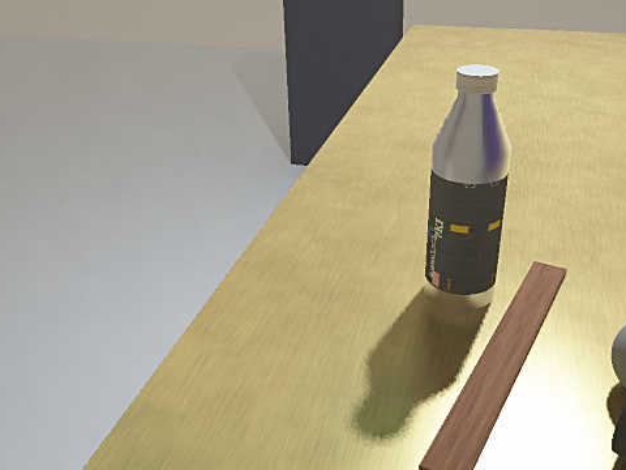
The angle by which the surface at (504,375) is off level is 0 degrees.
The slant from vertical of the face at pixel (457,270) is 0 degrees.
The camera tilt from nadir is 61 degrees.
